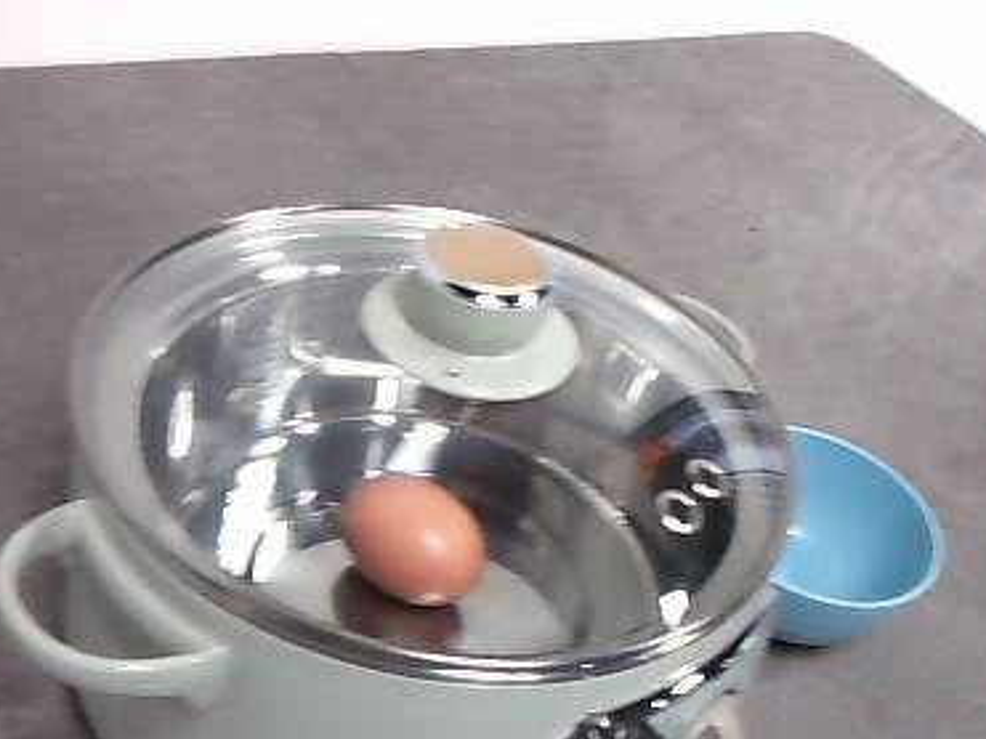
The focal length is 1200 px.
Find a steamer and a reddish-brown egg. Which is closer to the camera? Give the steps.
Steamer: pixel (328, 719), depth: about 33.0 cm
Reddish-brown egg: pixel (410, 540), depth: about 42.8 cm
Compare the depths: 33.0 < 42.8
Closer: steamer
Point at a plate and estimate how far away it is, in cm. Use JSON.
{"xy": [851, 540], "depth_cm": 58.1}
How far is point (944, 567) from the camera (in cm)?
62.6
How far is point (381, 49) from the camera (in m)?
0.920
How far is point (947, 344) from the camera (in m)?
0.796
